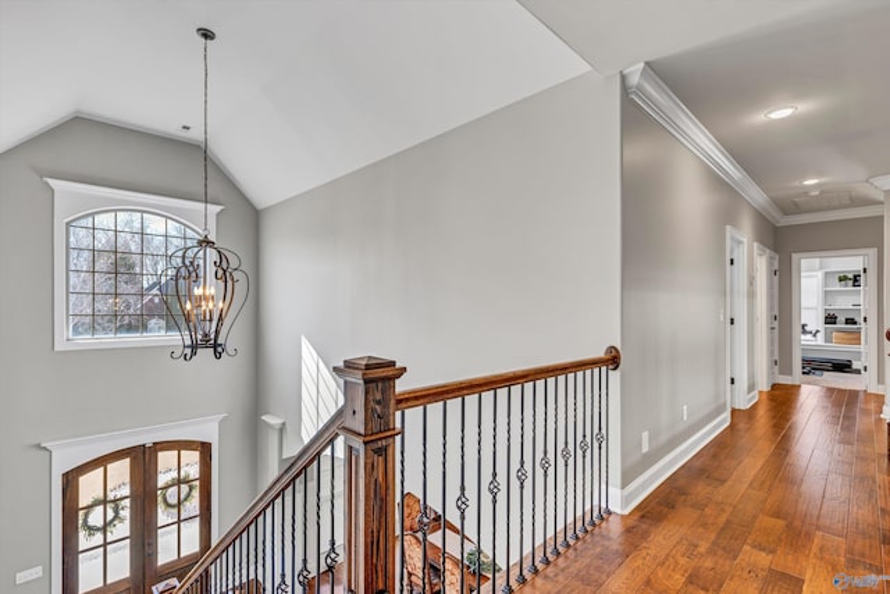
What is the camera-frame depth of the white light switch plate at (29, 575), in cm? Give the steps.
Opposite edges: (14, 580), (43, 570)
Real size across the line of sight ≈ 31.6 cm
Apparent size = sqrt((43 - 14)^2 + (580 - 570)^2) = 31 px
Focal length ≈ 440 px
Distance = focal length * real size / apparent size = 440 * 31.6 / 31 = 448.5 cm
